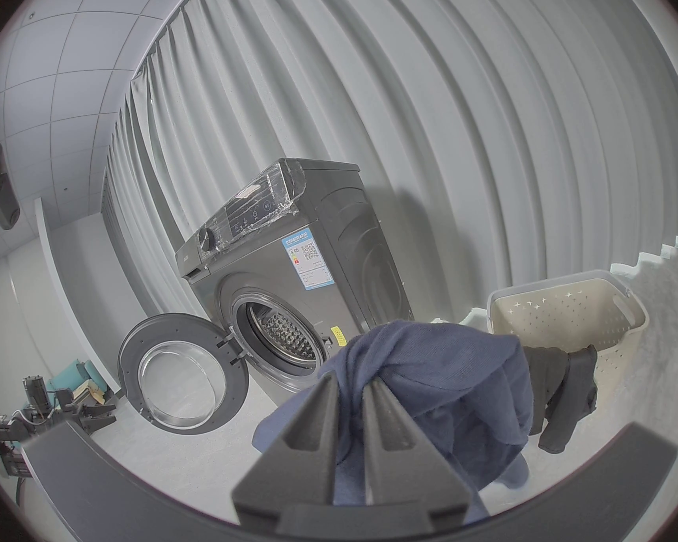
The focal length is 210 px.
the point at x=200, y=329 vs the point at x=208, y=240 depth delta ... 13.1 centimeters
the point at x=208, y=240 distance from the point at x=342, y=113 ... 71.9 centimeters
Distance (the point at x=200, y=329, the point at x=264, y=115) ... 102.5 centimeters
